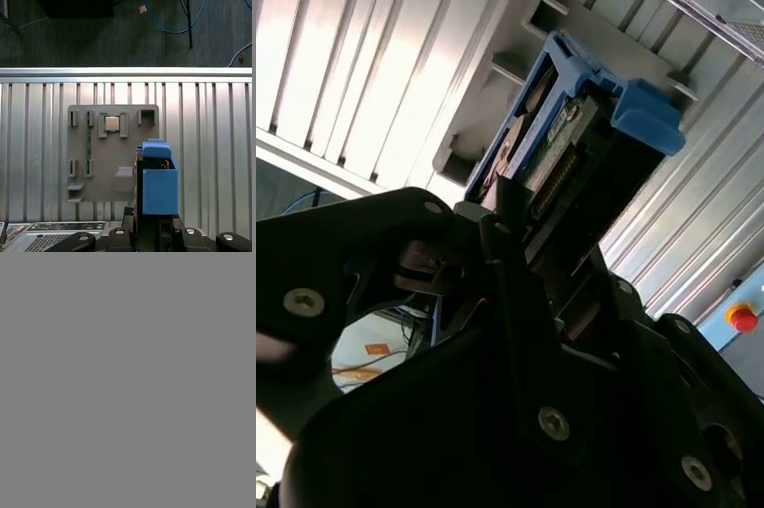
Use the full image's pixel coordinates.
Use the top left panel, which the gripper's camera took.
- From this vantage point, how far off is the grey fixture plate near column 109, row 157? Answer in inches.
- The camera is 18.4in from the grey fixture plate near column 109, row 157.
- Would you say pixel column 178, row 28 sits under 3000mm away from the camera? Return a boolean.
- True
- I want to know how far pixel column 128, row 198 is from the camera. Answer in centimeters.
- About 46.4cm from the camera.
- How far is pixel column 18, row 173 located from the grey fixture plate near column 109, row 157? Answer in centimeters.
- I get 21.0cm.
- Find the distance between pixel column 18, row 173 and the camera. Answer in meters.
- 0.481m or so.
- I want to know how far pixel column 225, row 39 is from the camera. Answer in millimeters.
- It's about 1312mm away.
